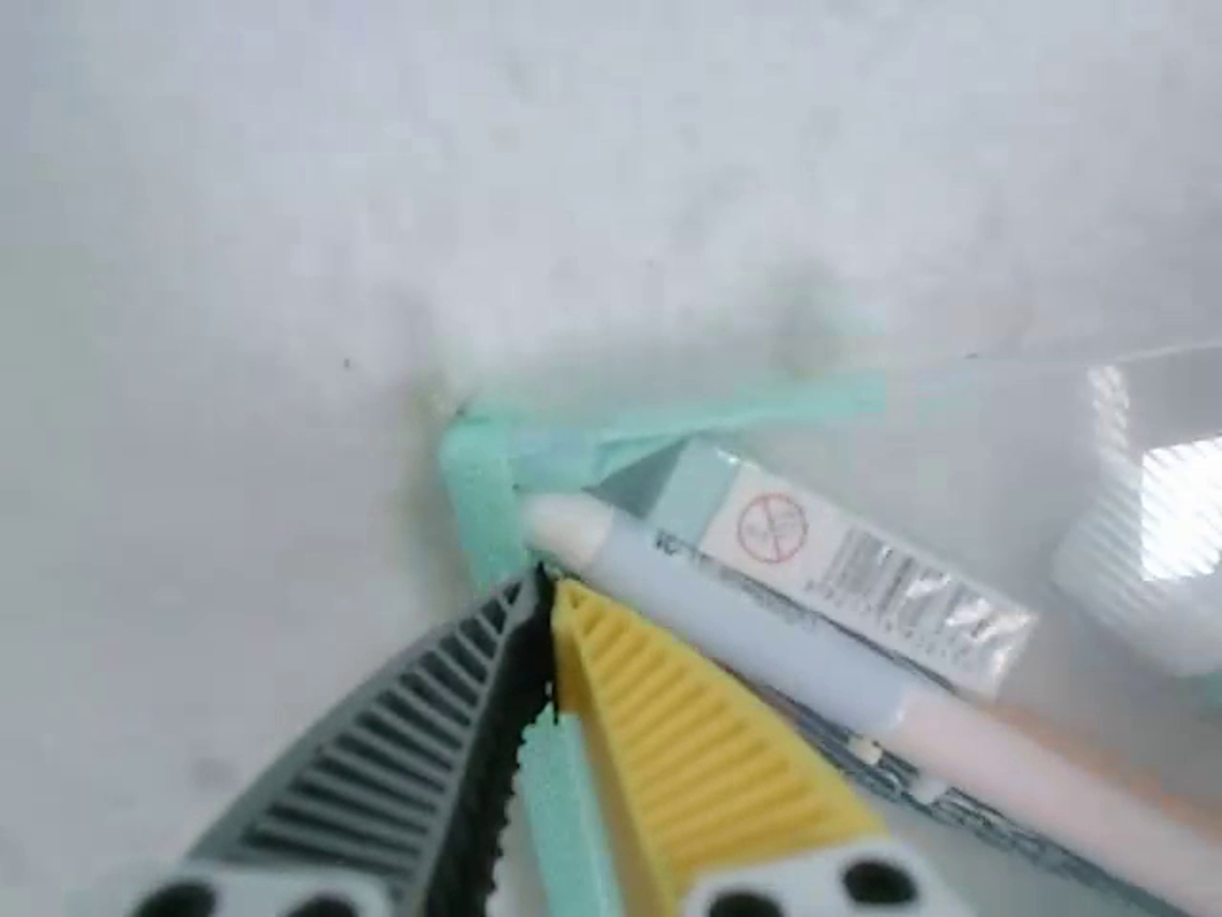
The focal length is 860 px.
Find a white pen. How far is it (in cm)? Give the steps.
Pixel: (1066, 801)
Endpoints: (859, 732), (896, 665)
Size in pixels = √((896 - 859)² + (732 - 665)²) = 77 px
Actual size ≈ 1.5 cm
Distance = focal length × actual size / size in pixels = 860 × 1.5 / 77 = 16.8 cm
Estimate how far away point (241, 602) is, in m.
0.18
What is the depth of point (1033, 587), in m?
0.19
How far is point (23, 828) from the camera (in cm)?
18.4
